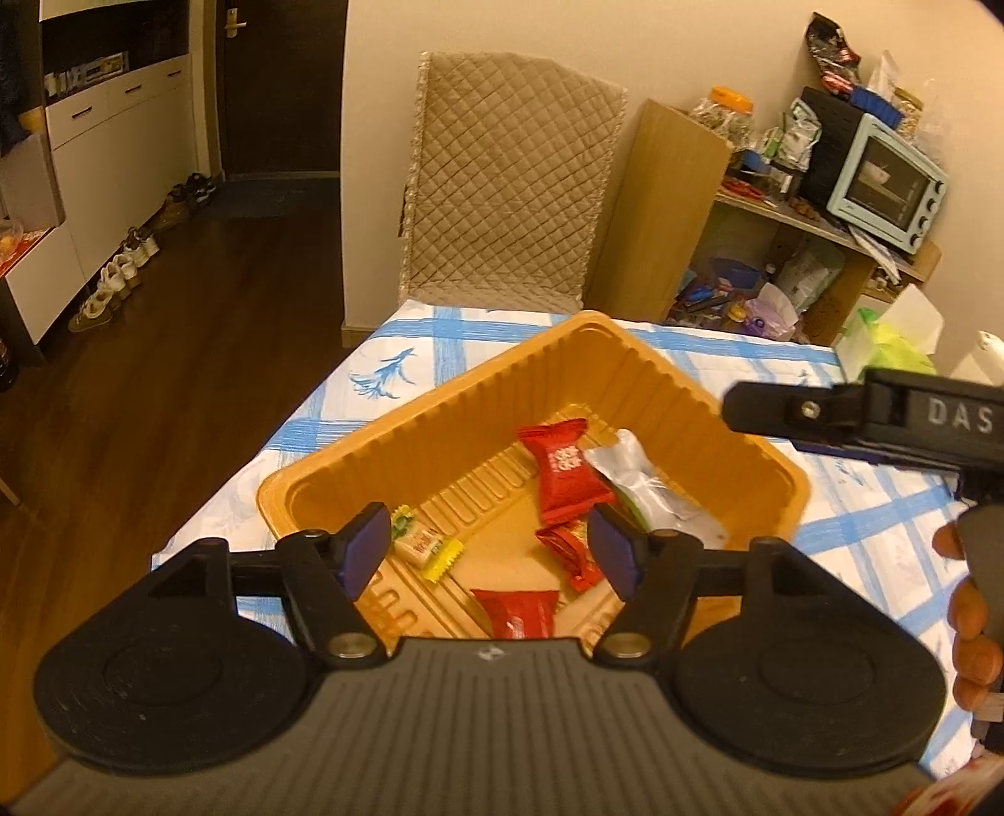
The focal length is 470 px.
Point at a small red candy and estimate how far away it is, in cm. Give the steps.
Pixel: (570, 486)
Edges: (551, 425), (580, 516)
Apparent size = √((580 - 551)² + (516 - 425)²) = 96 px
Physical size ≈ 6.4 cm
Depth = focal length · physical size / apparent size = 470 · 6.4 / 96 = 31.3 cm
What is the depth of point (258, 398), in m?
1.28
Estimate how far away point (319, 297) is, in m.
1.65
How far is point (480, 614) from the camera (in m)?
0.24
